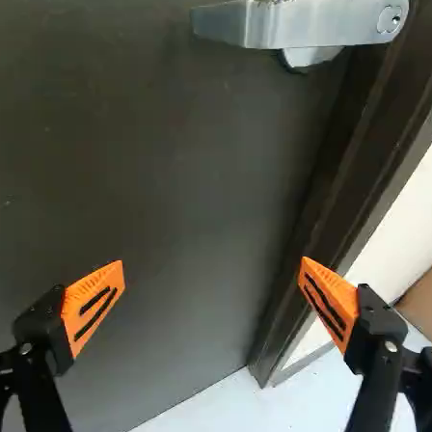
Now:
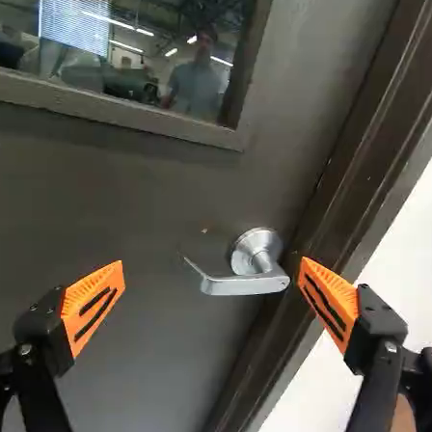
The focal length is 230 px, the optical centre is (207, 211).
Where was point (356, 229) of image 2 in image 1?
out of view
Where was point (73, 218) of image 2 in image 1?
out of view
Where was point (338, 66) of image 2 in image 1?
out of view
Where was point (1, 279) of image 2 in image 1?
out of view
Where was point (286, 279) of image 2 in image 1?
[402, 5]
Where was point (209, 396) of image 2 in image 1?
[268, 274]
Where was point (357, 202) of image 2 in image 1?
out of view
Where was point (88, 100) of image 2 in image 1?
out of view
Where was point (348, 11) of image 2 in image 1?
out of view
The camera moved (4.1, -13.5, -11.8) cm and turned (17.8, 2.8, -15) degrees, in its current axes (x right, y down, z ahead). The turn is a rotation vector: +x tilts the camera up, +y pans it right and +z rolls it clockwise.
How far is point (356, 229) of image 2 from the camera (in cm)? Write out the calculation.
Same point in image 1: out of view, so can't triangulate
Estimated depth ~ 28.6 cm
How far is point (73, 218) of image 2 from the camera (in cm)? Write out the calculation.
Same point in image 1: out of view, so can't triangulate
Estimated depth ~ 24.5 cm
